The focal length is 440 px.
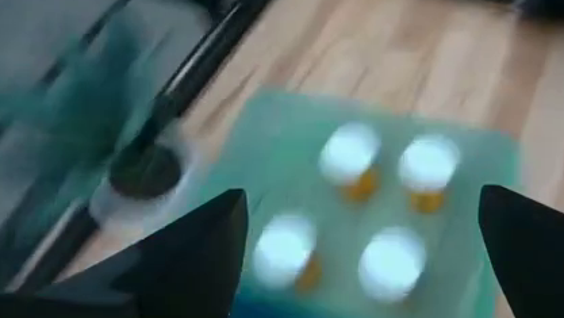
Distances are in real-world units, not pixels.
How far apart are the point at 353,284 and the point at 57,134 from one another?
272 millimetres

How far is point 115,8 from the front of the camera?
2.193m

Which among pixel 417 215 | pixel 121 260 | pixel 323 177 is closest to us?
pixel 121 260

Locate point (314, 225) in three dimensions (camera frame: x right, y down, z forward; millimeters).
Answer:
(33, 64, 433)

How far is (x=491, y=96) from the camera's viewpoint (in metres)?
0.449

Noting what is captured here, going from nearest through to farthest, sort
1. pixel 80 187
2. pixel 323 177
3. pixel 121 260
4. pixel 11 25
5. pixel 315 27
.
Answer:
pixel 121 260, pixel 80 187, pixel 323 177, pixel 315 27, pixel 11 25

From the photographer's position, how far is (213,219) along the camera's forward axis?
0.288 feet

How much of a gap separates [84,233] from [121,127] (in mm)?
192

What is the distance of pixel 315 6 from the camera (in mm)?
579

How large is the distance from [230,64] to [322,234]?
25.9 cm

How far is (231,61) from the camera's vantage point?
1.852ft

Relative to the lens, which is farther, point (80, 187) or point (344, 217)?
point (344, 217)

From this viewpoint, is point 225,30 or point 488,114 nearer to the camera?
point 488,114

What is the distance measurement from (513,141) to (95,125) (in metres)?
0.380

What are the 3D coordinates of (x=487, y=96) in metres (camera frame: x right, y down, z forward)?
(0.221, -0.067, 0.450)

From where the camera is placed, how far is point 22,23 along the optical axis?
2311 mm

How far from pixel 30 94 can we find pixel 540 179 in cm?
44.0

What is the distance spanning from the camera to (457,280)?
37.5 centimetres

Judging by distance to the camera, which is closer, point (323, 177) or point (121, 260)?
point (121, 260)

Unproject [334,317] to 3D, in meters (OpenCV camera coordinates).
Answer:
(0.047, 0.138, 0.388)

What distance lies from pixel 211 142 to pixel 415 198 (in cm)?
24.2

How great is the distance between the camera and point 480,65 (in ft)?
1.545

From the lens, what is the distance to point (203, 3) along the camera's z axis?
606mm
